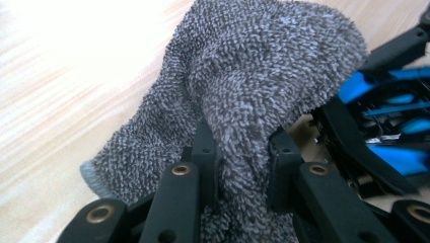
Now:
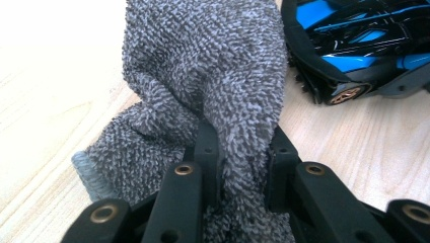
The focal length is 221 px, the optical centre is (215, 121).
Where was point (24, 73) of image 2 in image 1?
[97, 89]
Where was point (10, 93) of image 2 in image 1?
[84, 107]
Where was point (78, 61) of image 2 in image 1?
[145, 83]
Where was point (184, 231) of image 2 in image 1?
on the gripper
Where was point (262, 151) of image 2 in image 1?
moved
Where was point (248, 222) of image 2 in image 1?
moved
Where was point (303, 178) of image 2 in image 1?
on the gripper
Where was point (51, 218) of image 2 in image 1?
hidden
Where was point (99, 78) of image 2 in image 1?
hidden
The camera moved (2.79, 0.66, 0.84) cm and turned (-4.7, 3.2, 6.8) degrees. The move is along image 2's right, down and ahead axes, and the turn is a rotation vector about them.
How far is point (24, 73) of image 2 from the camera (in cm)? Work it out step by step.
In image 1: (97, 89)
Lens distortion: small
Without the rotation = (97, 89) rotated by (4.7, -3.2, -6.8) degrees = (75, 85)
Parallax in x = 75 − 24 = 51 px
Pixels from centre = 75 − 215 = -140 px
Depth = (focal length × move right − pixels from centre × move ahead) ÷ parallax = (221 × 2.79 − (-140) × 0.84) ÷ 51 = (616.59 − (-117.6)) ÷ 51 = 734.19 ÷ 51 = 14.4 cm
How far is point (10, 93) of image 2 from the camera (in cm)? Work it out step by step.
In image 1: (84, 107)
Lens distortion: small
Without the rotation = (84, 107) rotated by (4.7, -3.2, -6.8) degrees = (64, 105)
Parallax in x = 64 − 10 = 54 px
Pixels from centre = 64 − 215 = -151 px
Depth = (focal length × move right − pixels from centre × move ahead) ÷ parallax = (221 × 2.79 − (-151) × 0.84) ÷ 54 = (616.59 − (-126.84)) ÷ 54 = 743.43 ÷ 54 = 13.8 cm
